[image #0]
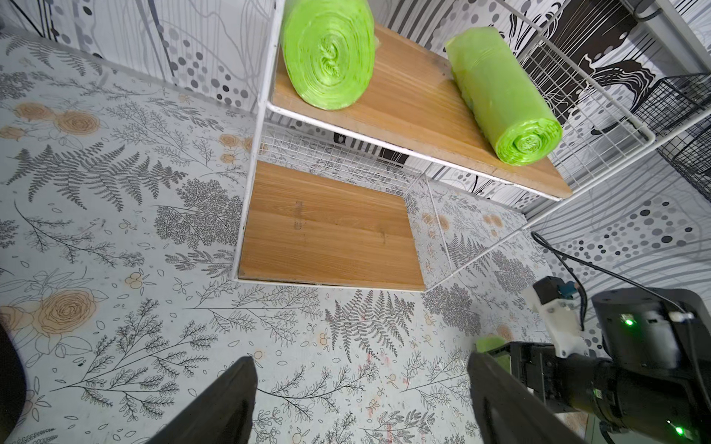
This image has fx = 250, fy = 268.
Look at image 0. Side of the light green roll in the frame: right.
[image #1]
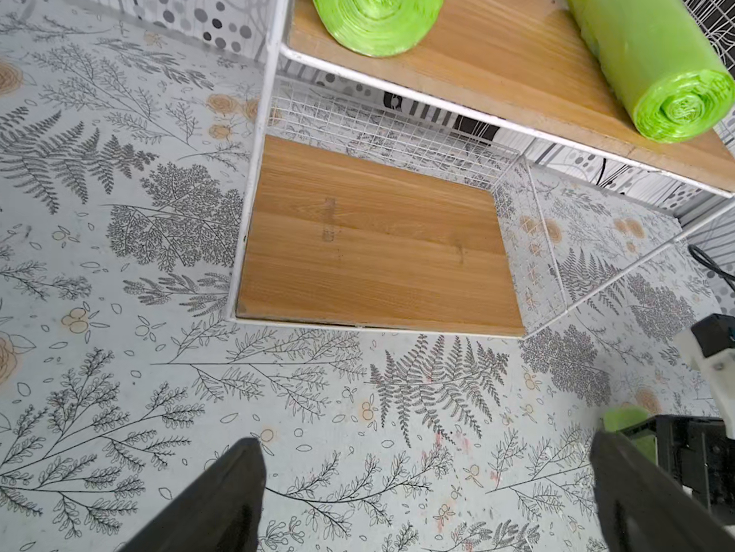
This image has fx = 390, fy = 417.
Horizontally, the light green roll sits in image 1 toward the right.
